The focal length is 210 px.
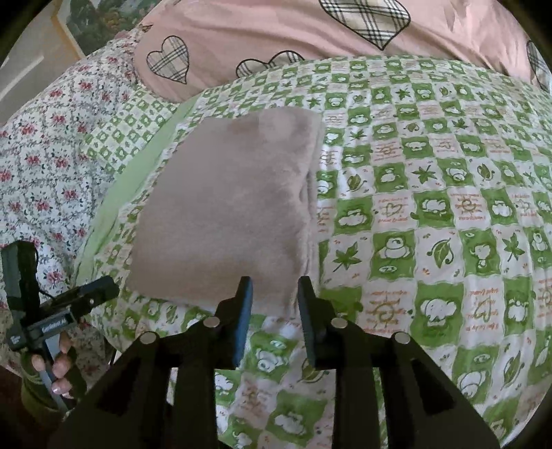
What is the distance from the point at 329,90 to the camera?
0.322 m

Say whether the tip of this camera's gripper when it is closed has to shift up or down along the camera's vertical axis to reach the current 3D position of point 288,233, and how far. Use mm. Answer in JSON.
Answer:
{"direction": "up", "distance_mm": 33}

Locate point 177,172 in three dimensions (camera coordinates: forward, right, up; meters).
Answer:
(0.258, -0.128, 0.075)

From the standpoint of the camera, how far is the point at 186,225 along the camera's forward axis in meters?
0.203

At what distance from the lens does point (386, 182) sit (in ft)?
0.650

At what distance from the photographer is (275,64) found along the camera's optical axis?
17.04 inches

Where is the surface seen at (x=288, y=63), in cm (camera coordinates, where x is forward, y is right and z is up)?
(42.0, 3.7, 42.0)

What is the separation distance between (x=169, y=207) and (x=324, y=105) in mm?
292

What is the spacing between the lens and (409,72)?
0.268m

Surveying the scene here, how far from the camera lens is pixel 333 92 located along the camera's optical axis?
0.317m

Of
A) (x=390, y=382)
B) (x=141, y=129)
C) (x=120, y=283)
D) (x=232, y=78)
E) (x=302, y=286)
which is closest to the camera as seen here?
(x=390, y=382)

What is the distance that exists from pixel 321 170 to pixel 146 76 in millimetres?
785

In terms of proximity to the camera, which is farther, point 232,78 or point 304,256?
point 232,78

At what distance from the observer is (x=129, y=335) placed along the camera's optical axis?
210mm

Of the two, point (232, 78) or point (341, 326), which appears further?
point (232, 78)

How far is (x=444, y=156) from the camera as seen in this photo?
0.170 m

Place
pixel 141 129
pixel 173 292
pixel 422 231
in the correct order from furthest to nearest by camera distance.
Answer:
1. pixel 141 129
2. pixel 173 292
3. pixel 422 231

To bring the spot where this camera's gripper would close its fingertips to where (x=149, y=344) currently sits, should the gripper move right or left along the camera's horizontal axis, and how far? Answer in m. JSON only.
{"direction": "left", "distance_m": 0.047}

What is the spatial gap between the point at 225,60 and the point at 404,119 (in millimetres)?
497

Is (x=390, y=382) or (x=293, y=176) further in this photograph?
(x=293, y=176)

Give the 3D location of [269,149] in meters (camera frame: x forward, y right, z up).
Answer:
(0.228, -0.005, 0.088)

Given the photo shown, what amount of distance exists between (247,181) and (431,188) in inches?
7.12

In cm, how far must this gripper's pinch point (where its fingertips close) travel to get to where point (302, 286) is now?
2.6

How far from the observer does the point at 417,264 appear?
0.432ft

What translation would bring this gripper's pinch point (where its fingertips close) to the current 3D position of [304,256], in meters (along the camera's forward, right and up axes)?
(0.032, 0.023, 0.015)

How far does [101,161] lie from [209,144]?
55.2 centimetres

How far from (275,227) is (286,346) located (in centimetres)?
9.7
